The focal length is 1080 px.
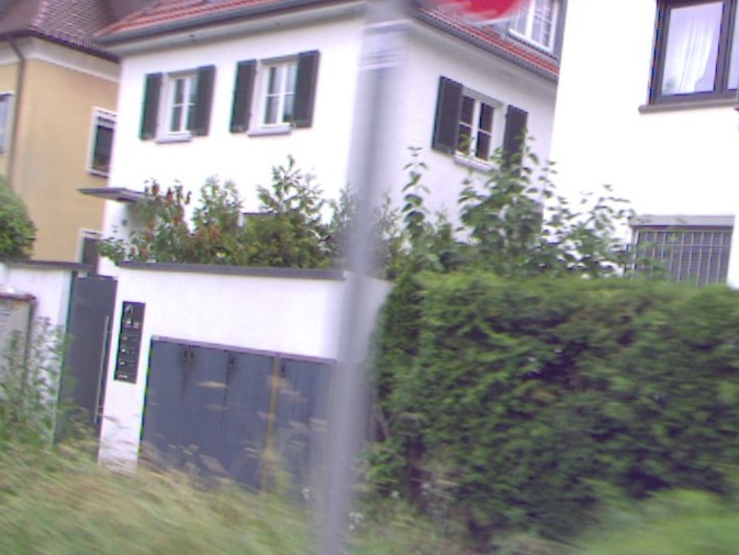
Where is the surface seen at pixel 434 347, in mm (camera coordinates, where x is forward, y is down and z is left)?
(7332, 454, -451)

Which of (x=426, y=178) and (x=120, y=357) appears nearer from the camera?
(x=120, y=357)

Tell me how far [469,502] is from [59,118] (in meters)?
24.3

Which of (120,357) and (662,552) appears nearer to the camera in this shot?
(662,552)

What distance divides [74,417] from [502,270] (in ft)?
13.0

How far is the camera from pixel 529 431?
672 centimetres

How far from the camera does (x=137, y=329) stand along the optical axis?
1051cm

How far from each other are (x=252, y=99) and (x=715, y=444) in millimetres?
16606

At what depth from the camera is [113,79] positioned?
3038 centimetres

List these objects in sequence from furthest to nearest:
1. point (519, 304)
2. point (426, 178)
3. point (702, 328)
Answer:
point (426, 178) → point (519, 304) → point (702, 328)

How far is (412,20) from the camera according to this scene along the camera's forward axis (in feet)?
8.18

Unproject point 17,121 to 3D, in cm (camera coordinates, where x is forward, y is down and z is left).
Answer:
(2932, -363, 856)

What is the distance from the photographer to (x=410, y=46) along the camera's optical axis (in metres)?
2.53

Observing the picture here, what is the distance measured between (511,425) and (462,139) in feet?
8.10

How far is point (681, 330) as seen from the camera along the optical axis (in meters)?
5.90

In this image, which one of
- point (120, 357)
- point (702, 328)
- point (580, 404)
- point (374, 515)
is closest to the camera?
point (702, 328)

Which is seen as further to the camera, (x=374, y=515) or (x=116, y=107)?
(x=116, y=107)

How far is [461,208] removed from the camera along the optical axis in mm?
8334

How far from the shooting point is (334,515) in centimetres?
812

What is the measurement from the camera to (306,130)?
65.7 ft

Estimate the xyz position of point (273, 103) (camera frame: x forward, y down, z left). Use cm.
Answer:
(2170, -315, 172)

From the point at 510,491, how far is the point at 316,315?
90.1 inches

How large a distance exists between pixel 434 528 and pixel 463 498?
15.9 inches
